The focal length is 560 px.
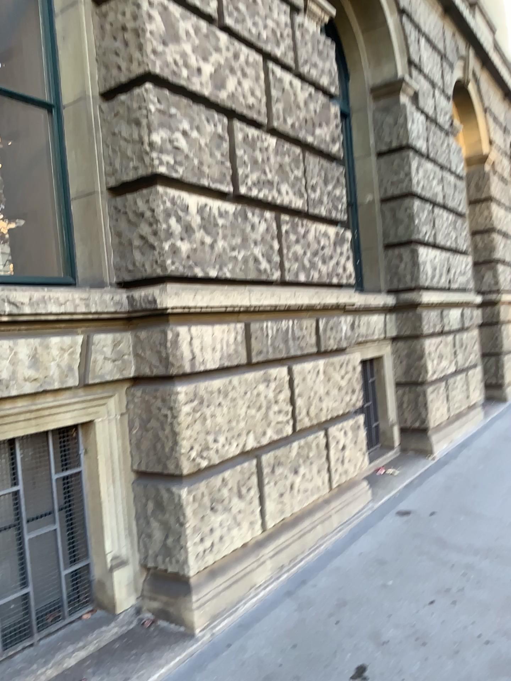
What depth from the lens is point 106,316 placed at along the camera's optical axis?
280 cm

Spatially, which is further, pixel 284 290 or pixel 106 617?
pixel 284 290

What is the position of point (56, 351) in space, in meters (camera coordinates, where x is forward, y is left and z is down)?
(2.60, 0.91, 0.08)

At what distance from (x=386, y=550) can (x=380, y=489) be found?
1.15m

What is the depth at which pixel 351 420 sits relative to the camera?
174 inches

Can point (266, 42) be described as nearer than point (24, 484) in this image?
No

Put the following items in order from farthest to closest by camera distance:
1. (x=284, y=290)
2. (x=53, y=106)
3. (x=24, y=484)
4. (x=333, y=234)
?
(x=333, y=234) > (x=284, y=290) > (x=53, y=106) > (x=24, y=484)

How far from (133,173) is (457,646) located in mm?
2770

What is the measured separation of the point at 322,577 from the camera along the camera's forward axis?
3342 mm

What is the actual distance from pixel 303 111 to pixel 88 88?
1709mm

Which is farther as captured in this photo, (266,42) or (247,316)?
(266,42)

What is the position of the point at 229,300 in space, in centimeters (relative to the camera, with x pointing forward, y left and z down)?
(323, 15, -19)

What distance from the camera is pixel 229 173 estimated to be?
3.33 meters

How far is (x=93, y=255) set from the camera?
3.05 meters

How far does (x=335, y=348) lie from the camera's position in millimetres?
4301

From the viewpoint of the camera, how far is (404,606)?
2975mm

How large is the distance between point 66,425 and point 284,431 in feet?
4.55

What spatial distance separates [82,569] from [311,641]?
47.3 inches

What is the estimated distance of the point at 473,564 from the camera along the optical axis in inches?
134

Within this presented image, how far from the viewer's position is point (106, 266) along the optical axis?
299 centimetres

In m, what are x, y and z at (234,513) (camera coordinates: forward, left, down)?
(3.17, 0.11, 1.01)

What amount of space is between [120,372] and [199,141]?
1352mm

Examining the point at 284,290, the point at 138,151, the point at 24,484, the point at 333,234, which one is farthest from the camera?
the point at 333,234
